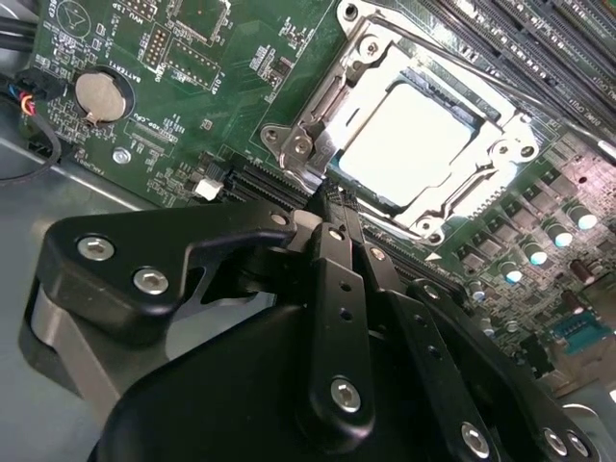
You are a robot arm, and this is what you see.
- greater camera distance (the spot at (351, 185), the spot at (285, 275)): The spot at (351, 185).
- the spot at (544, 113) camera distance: 15.2 centimetres.
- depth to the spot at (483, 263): 19.7 centimetres.
